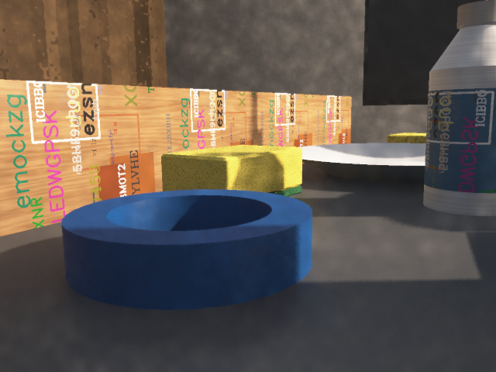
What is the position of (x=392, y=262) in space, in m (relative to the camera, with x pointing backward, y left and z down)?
(-0.210, -0.066, 0.035)

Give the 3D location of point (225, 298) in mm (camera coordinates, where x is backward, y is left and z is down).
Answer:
(-165, 8, 41)

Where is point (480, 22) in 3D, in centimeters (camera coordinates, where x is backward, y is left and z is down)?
(-29.3, -14.9, -10.5)

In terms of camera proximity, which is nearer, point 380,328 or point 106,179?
point 380,328

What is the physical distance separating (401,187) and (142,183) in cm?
54.4

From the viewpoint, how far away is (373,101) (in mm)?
1033

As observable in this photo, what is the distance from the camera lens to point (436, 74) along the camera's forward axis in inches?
12.04

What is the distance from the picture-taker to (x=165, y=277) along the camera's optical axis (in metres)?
0.16

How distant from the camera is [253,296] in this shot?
17.0 centimetres

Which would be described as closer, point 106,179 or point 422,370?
point 422,370

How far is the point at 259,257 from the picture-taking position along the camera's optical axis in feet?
0.56

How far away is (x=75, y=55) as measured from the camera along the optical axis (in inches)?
126.33

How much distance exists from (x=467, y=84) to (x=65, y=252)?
0.25m

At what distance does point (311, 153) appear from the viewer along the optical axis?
1.858 feet

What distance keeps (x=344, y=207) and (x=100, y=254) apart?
20.4cm

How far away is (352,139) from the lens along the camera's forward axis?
345.8 cm

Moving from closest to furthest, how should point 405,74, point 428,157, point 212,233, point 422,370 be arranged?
point 422,370
point 212,233
point 428,157
point 405,74

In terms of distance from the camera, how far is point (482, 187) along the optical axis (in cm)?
29.3

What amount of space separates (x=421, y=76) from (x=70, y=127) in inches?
28.30

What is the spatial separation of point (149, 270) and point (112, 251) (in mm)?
15

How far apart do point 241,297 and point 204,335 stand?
0.089ft

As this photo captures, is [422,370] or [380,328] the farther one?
[380,328]

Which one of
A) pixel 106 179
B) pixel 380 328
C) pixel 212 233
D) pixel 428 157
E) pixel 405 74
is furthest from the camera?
pixel 405 74
